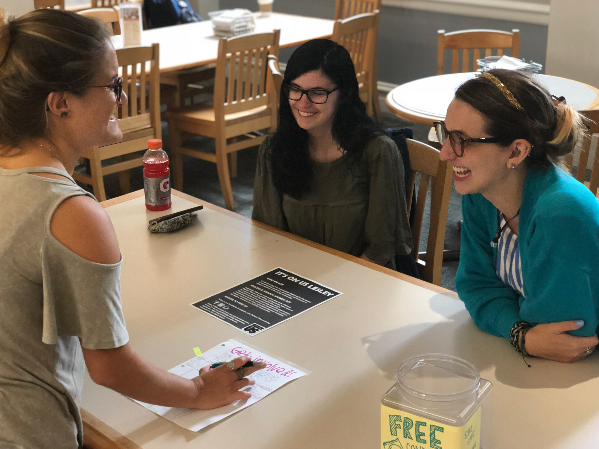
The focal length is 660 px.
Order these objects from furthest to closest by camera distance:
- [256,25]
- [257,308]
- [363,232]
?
[256,25] → [363,232] → [257,308]

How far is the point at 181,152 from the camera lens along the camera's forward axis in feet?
12.9

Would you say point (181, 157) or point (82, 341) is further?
point (181, 157)

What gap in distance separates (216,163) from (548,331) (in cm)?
325

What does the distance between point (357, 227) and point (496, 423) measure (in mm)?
956

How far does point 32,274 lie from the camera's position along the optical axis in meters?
0.95

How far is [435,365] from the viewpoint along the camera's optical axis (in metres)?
1.03

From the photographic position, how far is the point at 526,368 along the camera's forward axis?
48.0 inches

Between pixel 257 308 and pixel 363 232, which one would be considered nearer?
pixel 257 308

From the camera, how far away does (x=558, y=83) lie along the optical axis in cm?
317

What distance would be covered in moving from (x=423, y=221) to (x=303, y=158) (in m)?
1.07

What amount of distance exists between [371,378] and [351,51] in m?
3.64

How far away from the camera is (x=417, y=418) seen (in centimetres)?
89

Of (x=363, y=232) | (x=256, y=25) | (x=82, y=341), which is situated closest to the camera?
(x=82, y=341)

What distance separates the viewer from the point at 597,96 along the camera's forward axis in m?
2.93

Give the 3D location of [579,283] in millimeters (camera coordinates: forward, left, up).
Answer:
(1170, -495, -105)

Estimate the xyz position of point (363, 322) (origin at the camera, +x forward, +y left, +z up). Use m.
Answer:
(1.39, -0.13, -0.21)

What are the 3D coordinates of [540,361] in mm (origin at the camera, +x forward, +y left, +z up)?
(1231, -449, -255)

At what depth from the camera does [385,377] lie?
3.99ft

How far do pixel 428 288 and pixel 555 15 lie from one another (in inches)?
126

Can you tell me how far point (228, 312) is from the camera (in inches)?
57.3

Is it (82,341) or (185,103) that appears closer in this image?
(82,341)

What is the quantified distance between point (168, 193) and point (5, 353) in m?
1.02
